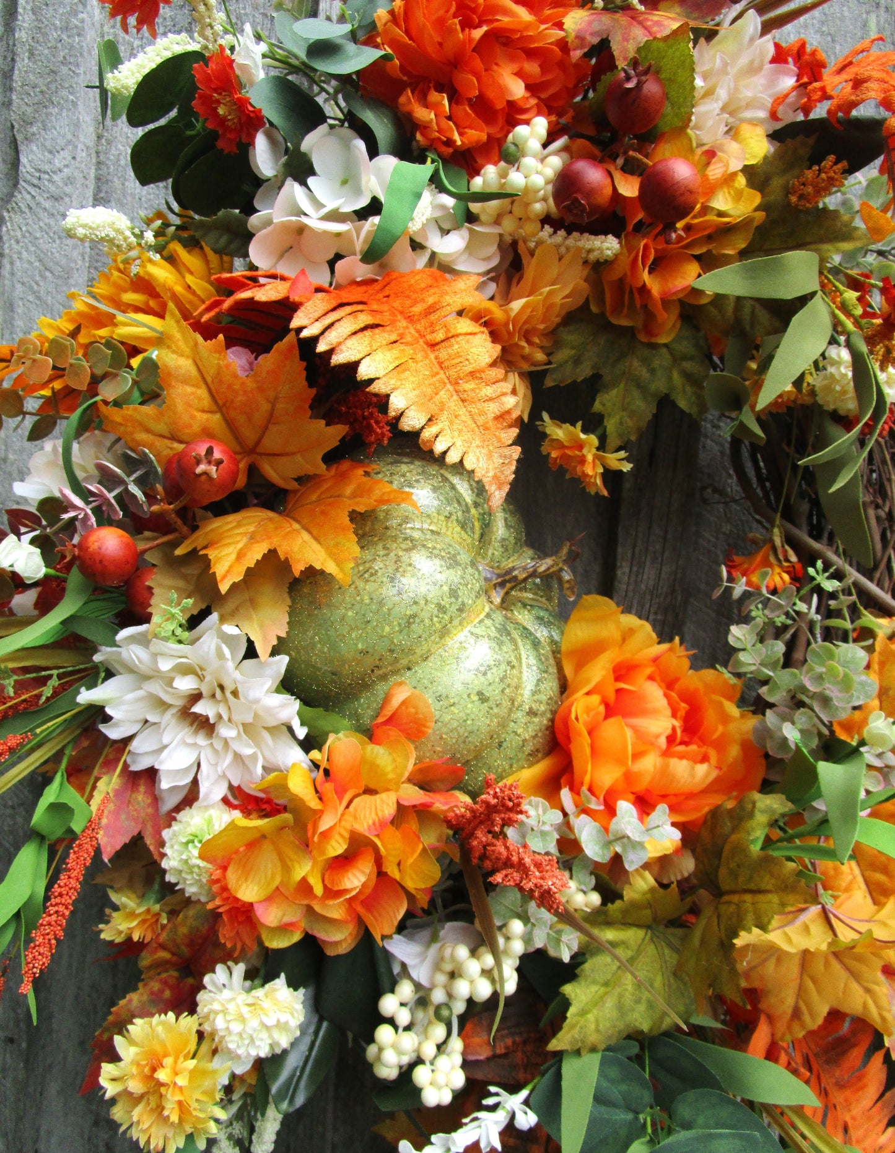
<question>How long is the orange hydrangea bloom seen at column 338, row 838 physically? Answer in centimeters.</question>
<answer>about 12.3 cm</answer>
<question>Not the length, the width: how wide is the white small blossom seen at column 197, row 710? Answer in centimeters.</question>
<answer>about 10.0 cm</answer>
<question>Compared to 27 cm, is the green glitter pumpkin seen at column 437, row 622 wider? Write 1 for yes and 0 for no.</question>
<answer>0</answer>
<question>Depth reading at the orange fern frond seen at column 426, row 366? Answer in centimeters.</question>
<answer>about 40.3 cm</answer>
